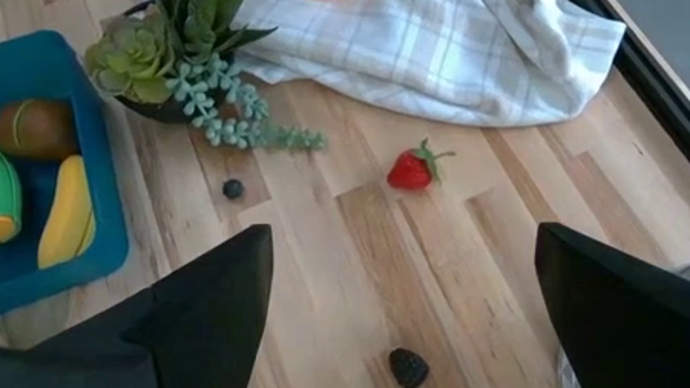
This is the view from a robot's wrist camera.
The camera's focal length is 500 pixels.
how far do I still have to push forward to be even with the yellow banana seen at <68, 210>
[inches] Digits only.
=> 8.6
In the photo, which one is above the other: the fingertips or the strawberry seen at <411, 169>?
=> The strawberry seen at <411, 169>
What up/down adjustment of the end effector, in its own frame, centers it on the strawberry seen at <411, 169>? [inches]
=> down 3.2
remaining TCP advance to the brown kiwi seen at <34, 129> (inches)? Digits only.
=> 9.8
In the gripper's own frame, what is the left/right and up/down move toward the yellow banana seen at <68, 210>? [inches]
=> left 8.7, down 4.0
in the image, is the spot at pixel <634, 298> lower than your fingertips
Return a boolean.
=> True
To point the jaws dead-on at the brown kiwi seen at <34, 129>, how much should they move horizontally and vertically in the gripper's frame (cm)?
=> left 25.3, down 4.9
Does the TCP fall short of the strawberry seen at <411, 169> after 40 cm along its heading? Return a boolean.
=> False
